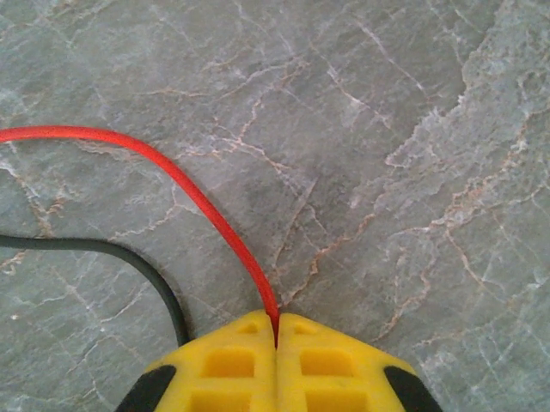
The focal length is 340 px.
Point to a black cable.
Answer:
(129, 253)

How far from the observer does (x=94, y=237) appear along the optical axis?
0.10 m

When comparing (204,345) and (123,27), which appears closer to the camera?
(204,345)

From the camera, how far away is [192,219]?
3.76 inches

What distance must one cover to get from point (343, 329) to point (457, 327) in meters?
0.03

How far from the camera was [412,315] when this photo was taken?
0.09 m

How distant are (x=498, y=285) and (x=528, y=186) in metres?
0.03

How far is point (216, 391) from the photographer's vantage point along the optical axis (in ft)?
0.19

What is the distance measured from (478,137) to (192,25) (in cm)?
8.6

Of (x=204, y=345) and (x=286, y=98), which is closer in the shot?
(x=204, y=345)

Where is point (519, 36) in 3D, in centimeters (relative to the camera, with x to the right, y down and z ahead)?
(6.6, -4.5, 9.1)

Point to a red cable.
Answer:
[201,204]

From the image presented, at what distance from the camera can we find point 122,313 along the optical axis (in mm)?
97

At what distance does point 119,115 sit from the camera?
0.10m

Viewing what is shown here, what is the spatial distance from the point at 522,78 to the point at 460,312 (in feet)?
0.22

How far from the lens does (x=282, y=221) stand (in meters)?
0.09

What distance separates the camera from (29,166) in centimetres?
9.8

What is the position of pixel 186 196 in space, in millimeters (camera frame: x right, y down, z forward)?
(-26, -2, 95)
